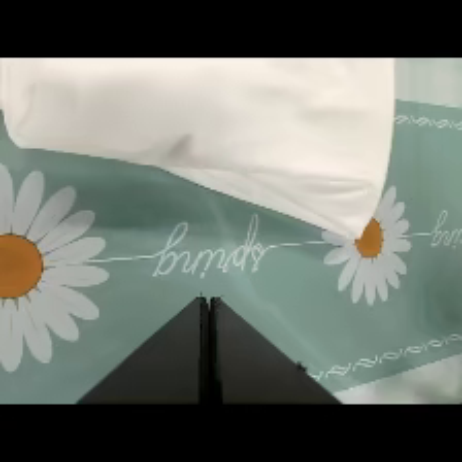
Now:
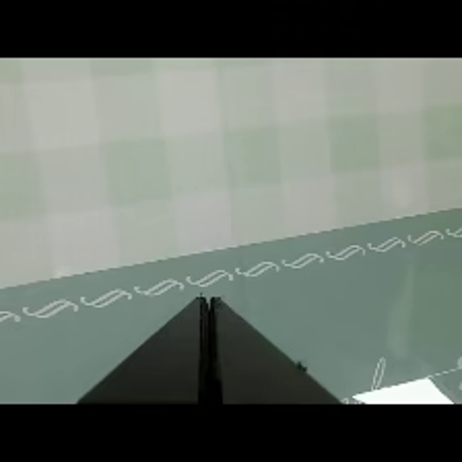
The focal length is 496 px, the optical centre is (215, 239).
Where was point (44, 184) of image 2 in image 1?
out of view
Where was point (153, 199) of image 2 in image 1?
out of view
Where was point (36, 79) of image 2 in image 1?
out of view
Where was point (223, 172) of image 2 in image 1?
out of view
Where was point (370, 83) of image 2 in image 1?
out of view
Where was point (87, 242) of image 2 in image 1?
out of view
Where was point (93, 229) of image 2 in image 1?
out of view
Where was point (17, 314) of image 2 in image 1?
out of view
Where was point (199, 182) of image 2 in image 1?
out of view
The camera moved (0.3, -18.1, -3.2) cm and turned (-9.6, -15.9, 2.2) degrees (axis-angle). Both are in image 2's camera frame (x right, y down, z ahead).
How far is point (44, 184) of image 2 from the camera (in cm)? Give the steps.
Match in image 1: out of view, so can't triangulate
Depth by eye ≈ 30.5 cm
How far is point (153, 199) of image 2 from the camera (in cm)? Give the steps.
Match in image 1: out of view, so can't triangulate
Depth by eye ≈ 32.6 cm
